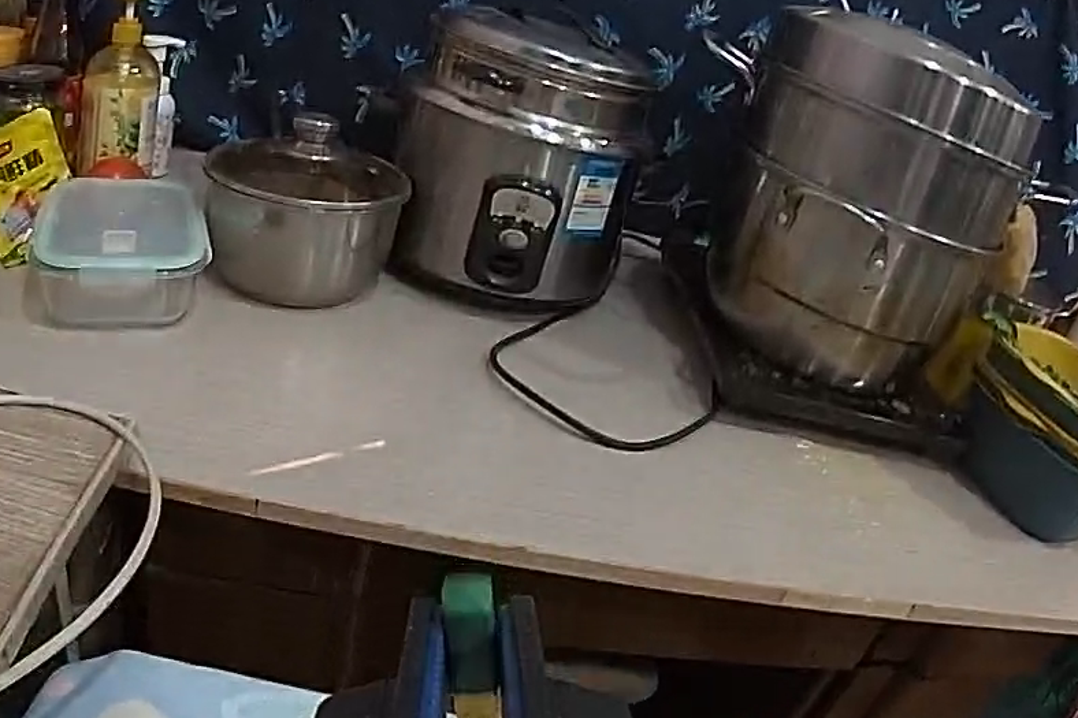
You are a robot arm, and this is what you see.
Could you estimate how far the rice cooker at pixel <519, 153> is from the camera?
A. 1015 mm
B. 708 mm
B.
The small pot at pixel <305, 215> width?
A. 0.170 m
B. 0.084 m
A.
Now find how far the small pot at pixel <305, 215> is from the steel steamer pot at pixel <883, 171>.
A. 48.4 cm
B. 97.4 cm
A.
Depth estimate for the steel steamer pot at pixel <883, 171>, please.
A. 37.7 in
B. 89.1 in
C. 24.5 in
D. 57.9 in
C.
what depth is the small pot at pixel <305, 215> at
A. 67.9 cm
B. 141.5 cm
A.
